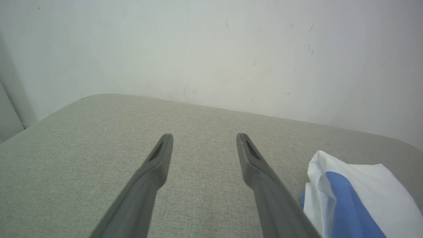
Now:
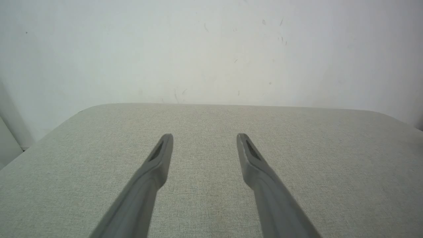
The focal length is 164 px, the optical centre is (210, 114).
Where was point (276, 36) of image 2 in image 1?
[302, 43]
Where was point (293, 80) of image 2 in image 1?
[314, 93]
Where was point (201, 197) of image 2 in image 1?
[197, 230]
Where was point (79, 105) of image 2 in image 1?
[84, 90]
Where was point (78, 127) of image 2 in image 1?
[74, 116]
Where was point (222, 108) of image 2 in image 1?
[233, 116]
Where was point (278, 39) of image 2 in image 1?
[304, 46]
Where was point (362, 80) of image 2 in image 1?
[389, 103]
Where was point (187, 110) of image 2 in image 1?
[194, 113]
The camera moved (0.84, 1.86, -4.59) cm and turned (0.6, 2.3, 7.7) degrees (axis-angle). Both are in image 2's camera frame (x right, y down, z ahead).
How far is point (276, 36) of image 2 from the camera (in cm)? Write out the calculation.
Match in image 1: (302, 43)
Lens distortion: small
With the camera's turn undone = (302, 43) rotated by (-0.6, -2.3, -7.7) degrees = (283, 35)
Disparity in x = 283 - 276 = 7 px, too small to triangulate
Depth ~ 59.0 cm
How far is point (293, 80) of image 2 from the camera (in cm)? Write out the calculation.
Match in image 1: (314, 93)
Lens distortion: small
With the camera's turn undone = (314, 93) rotated by (-0.6, -2.3, -7.7) degrees = (301, 82)
Disparity in x = 301 - 293 = 8 px, too small to triangulate
Depth ~ 67.1 cm
